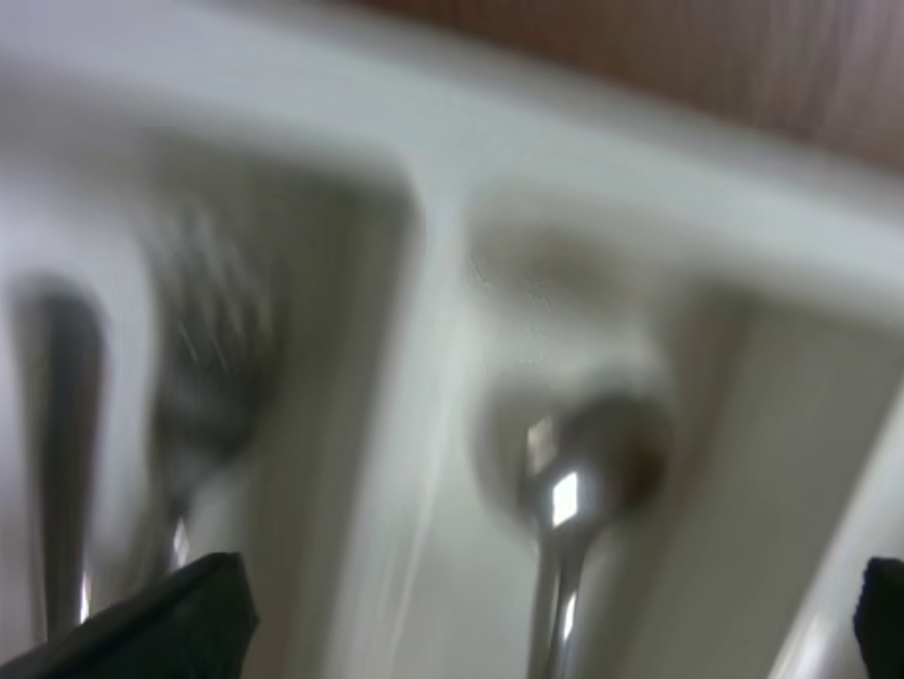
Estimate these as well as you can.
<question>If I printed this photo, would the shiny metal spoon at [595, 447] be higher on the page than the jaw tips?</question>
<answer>Yes.</answer>
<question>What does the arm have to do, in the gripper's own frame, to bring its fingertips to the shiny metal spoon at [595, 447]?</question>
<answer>0.5 inches to the right, 1.0 inches down and 3.1 inches forward.</answer>
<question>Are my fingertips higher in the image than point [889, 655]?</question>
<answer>Yes.</answer>
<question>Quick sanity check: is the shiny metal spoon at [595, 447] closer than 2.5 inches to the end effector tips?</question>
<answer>No.</answer>
